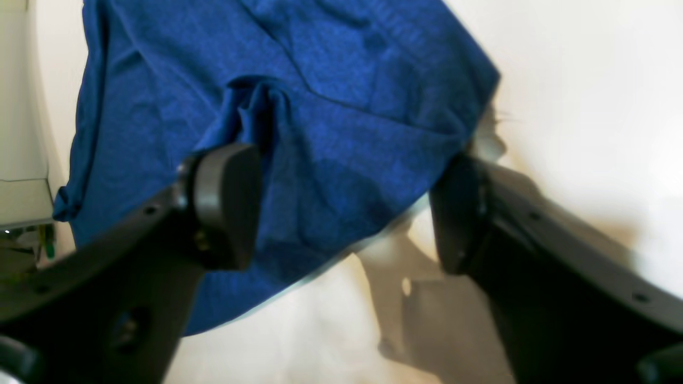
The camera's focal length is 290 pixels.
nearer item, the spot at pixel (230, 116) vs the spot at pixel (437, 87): The spot at pixel (437, 87)
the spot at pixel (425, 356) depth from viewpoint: 12.7 cm
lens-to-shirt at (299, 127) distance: 12.3 cm
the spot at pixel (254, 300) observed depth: 19.0 cm
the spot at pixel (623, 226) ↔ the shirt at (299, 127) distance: 11.3 cm
